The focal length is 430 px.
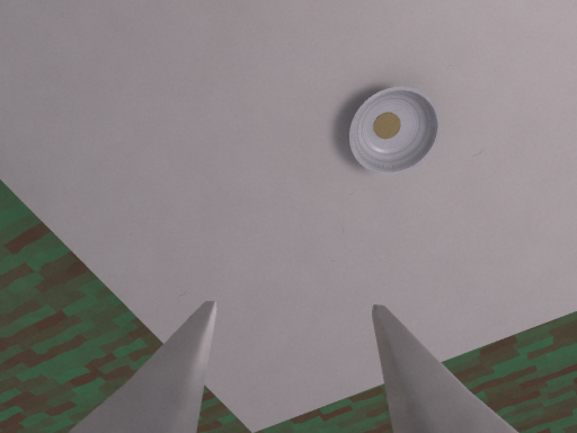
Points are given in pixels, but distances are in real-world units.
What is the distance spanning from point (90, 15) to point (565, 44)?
404 millimetres

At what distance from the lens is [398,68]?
1.259 ft

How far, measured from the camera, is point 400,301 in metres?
0.522

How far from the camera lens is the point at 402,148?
41.7 cm

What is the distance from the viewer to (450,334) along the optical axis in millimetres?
553

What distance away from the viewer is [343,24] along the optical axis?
364mm

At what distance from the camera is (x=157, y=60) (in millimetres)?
373

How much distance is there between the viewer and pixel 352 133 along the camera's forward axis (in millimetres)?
390

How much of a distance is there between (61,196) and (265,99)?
0.228 metres

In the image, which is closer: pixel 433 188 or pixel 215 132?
pixel 215 132

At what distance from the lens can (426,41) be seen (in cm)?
37.3

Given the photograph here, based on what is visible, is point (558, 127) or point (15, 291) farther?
point (15, 291)

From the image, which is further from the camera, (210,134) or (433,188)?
(433,188)

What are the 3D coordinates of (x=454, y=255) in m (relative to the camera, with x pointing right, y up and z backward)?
(0.188, -0.044, -0.490)

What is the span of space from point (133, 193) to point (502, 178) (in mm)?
374

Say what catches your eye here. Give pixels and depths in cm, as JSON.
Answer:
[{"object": "bowl", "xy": [406, 140], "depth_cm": 41.4}, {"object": "coin", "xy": [387, 125], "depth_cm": 40.4}]

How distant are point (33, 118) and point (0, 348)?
146.7 centimetres

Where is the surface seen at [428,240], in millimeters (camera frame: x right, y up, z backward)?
(155, -27, -478)
